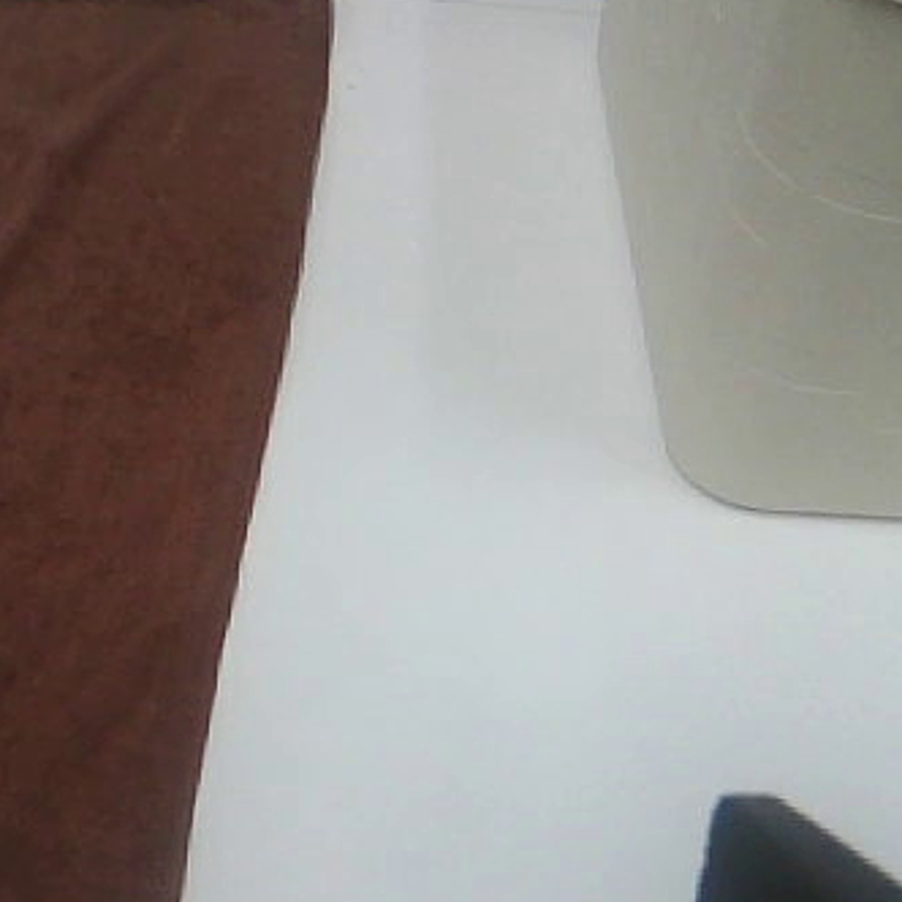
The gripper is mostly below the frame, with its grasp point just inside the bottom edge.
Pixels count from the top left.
Prompt: Please give the horizontal and the vertical move that line up the jaws with the beige bin at (892, 161).
[A] left 154 mm, then down 39 mm
[B] right 154 mm, then down 39 mm
[C] right 154 mm, then up 39 mm
[D] left 154 mm, then up 39 mm
Response: C

Prompt: What's the forward offset of the beige bin at (892, 161) from the fingertips along the tool axis?
[A] 252 mm
[B] 532 mm
[C] 57 mm
[D] 119 mm
Response: A

